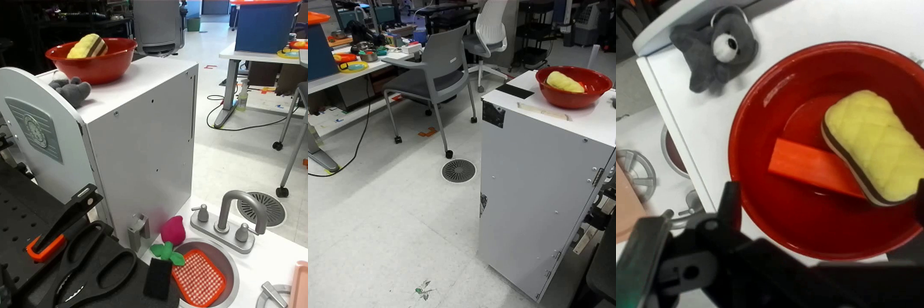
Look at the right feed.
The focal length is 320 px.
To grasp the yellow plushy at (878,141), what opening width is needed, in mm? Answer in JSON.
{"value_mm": 48}
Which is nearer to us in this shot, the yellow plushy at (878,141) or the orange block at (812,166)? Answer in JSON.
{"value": "yellow plushy"}
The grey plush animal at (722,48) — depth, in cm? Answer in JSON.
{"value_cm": 23.3}
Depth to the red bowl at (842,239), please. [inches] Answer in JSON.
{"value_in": 9.9}
